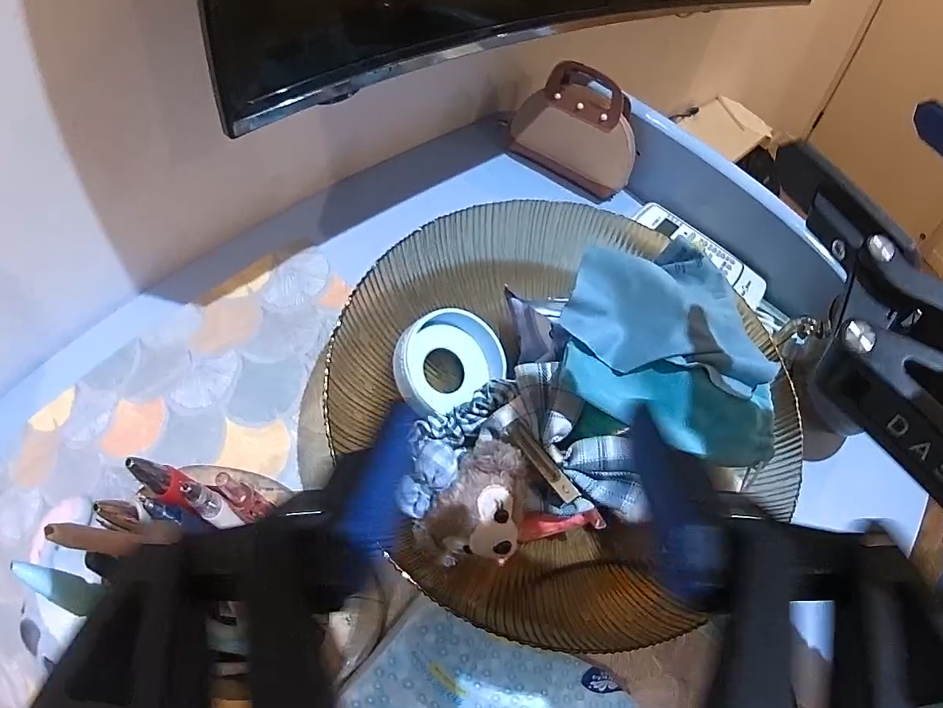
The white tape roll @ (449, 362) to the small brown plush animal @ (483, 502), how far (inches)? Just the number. 4.5
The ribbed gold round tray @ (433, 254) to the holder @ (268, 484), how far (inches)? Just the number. 7.0
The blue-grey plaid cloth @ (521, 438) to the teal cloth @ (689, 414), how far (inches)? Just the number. 3.2
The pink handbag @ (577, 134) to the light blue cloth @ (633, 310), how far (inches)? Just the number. 8.4
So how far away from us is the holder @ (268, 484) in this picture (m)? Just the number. 0.138
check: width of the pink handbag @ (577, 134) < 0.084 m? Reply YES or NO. NO.
